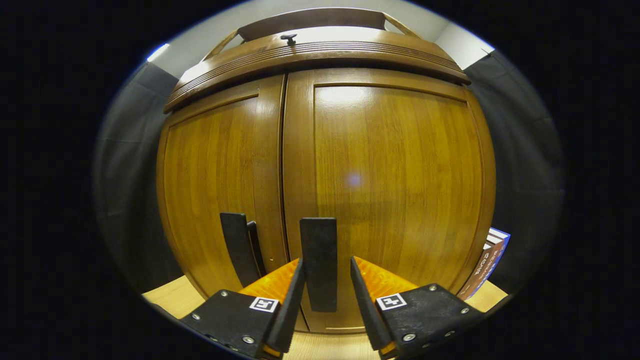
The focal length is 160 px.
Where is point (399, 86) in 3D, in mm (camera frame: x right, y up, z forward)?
(94, 134, 143)

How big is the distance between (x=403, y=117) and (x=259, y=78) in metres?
0.194

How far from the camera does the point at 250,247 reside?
141 mm

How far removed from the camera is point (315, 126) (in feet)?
0.532

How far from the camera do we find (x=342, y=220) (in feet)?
0.540

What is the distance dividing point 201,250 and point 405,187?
1.065ft

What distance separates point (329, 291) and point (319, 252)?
5.9 cm

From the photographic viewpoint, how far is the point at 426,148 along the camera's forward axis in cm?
14.8

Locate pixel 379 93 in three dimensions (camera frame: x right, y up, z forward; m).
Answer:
(0.067, 0.119, 0.150)

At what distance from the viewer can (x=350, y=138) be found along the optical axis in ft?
0.520

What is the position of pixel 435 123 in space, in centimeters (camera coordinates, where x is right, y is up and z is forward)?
(13.6, 8.2, 14.3)

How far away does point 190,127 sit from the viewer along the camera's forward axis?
0.184 meters

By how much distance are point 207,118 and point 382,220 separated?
28.5 cm

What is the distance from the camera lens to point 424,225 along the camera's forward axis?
152 millimetres

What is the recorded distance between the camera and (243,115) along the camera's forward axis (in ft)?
0.559

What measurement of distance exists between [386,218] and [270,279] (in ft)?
0.430

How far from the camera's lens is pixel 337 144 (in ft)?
0.527

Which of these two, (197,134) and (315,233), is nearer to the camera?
(315,233)

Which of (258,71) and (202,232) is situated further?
(202,232)

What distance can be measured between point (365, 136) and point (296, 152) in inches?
2.97

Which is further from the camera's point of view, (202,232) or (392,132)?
(202,232)
